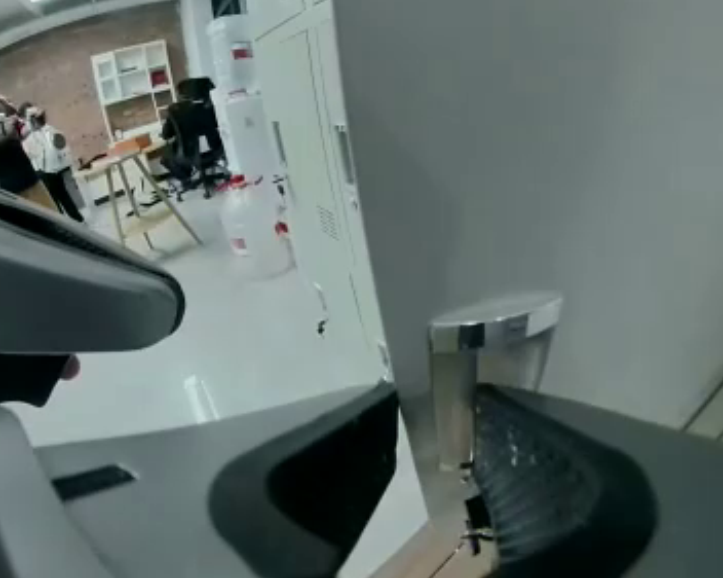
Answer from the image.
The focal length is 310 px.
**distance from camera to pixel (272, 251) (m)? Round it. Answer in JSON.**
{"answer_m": 1.7}

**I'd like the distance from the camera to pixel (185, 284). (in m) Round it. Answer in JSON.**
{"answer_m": 1.9}

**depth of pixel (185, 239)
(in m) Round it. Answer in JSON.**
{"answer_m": 2.5}

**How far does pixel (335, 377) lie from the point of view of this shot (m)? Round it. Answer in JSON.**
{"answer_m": 1.1}

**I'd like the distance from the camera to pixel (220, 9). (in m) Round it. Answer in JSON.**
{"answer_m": 2.6}

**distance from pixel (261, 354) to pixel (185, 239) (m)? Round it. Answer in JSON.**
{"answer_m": 1.7}

